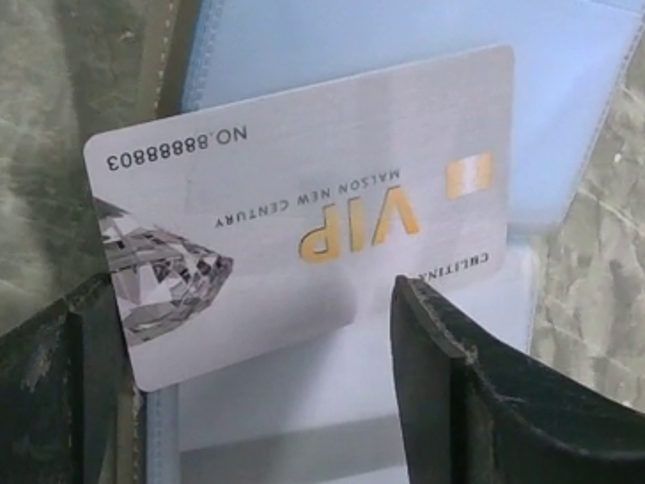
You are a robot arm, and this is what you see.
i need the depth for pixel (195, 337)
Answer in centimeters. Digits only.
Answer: 14.9
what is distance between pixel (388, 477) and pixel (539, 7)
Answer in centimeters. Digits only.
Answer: 11.1
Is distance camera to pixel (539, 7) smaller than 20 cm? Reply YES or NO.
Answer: YES
